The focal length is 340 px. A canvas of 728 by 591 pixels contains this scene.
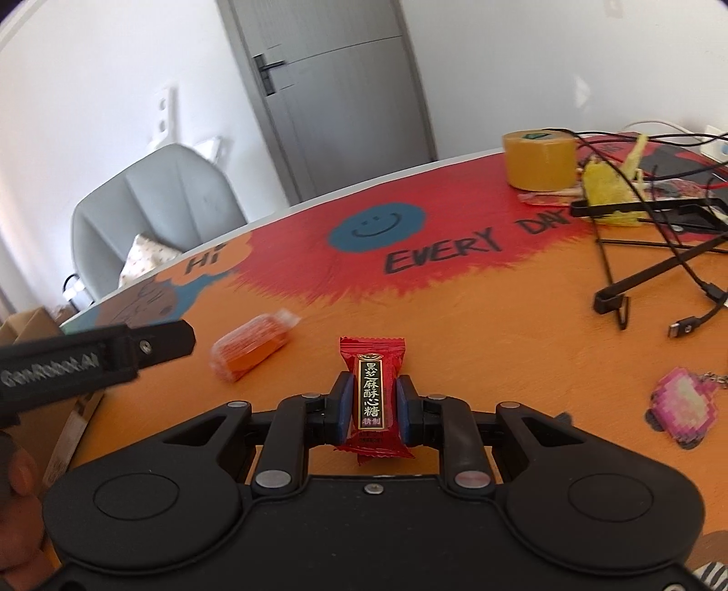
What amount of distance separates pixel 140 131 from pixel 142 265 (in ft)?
4.02

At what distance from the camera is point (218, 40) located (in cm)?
116.6

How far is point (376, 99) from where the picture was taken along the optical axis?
5.036ft

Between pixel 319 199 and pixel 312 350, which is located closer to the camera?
pixel 312 350

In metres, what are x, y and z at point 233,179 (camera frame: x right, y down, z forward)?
(-0.747, -0.639, 1.620)

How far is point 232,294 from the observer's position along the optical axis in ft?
0.95

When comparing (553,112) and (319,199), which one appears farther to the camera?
(553,112)

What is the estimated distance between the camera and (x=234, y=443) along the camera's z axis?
7.2 centimetres

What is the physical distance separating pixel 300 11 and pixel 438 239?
167.3cm

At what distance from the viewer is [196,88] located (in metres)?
1.28

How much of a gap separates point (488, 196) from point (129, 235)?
83.1 cm

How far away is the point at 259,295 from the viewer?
10.85 inches

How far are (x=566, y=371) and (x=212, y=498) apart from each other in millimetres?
161

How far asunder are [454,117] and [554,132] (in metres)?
1.21

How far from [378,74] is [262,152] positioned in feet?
2.36

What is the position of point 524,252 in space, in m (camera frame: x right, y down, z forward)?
(0.110, -0.035, 0.231)

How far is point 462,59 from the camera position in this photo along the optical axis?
1.01m

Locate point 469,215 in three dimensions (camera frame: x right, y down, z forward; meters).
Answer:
(0.085, -0.076, 0.291)

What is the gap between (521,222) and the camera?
0.26 meters

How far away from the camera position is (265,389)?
0.632 ft

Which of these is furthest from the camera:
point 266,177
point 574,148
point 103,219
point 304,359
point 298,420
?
point 266,177

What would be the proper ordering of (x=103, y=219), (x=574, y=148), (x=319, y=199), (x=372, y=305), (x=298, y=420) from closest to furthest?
(x=298, y=420)
(x=372, y=305)
(x=574, y=148)
(x=319, y=199)
(x=103, y=219)

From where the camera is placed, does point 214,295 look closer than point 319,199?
Yes
